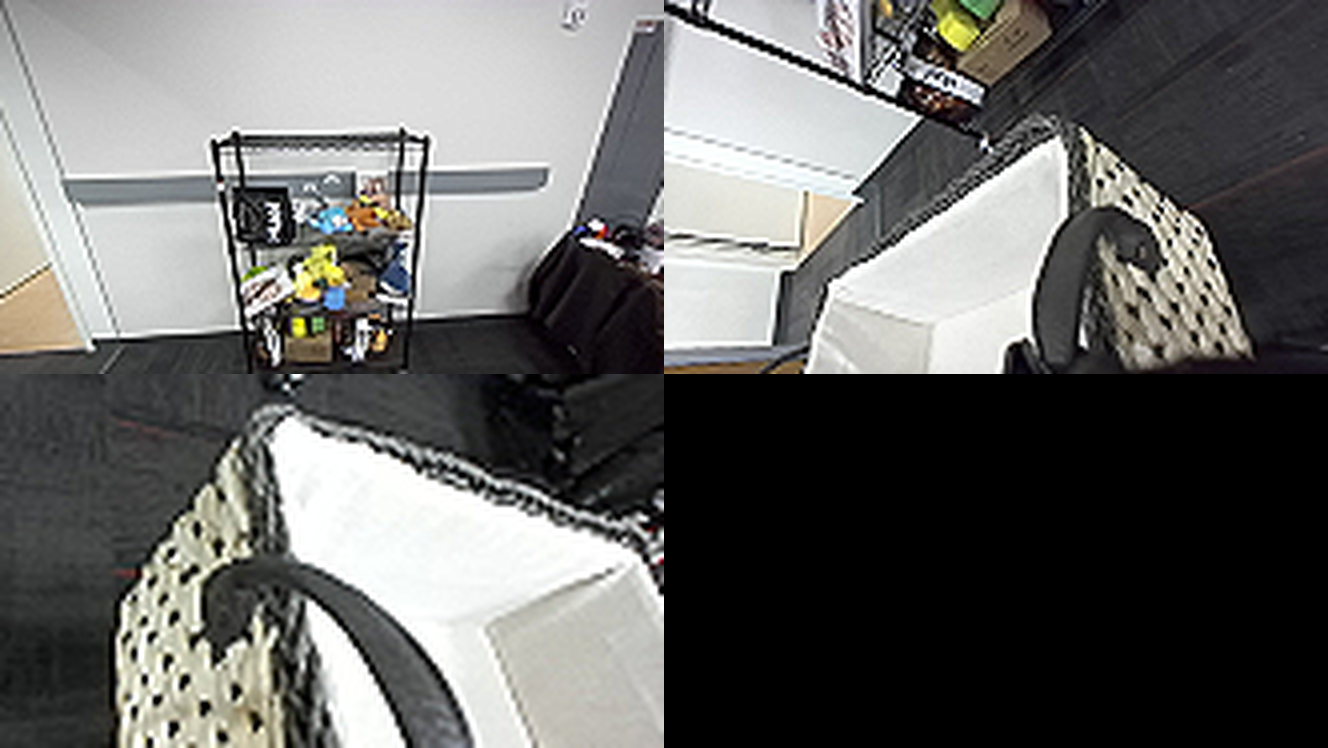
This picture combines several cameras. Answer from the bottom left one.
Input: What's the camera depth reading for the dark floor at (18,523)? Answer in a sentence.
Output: As far as I can tell, the dark floor at (18,523) is 0.79 m from the camera.
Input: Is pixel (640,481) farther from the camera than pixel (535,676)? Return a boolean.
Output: true
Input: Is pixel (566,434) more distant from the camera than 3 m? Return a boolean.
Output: false
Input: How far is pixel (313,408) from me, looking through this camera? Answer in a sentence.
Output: From the viewpoint of this photo, pixel (313,408) is 1.38 m away.
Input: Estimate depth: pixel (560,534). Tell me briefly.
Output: The camera depth at pixel (560,534) is 0.36 m.
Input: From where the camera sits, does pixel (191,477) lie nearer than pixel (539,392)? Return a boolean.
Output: true
